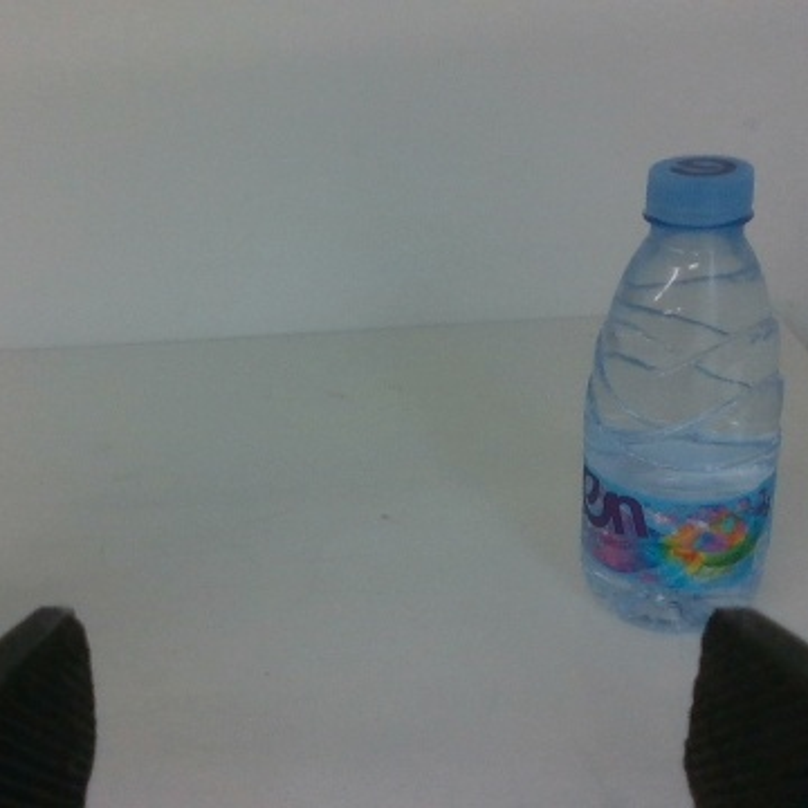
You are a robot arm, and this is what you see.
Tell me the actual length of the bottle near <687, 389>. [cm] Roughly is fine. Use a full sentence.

Judging from the image, the bottle near <687, 389> is about 17 cm long.

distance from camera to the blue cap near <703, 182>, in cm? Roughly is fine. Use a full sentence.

Seen from the camera, the blue cap near <703, 182> lies at a depth of 31 cm.

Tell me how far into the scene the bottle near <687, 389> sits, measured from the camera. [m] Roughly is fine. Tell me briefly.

The bottle near <687, 389> sits 0.33 m from the camera.

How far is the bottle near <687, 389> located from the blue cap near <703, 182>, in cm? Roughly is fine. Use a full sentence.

The actual distance between the bottle near <687, 389> and the blue cap near <703, 182> is close to 7 cm.

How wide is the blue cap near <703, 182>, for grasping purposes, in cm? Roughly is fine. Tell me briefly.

Width-wise, the blue cap near <703, 182> comes in at 3 cm.

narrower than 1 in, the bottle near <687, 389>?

No.

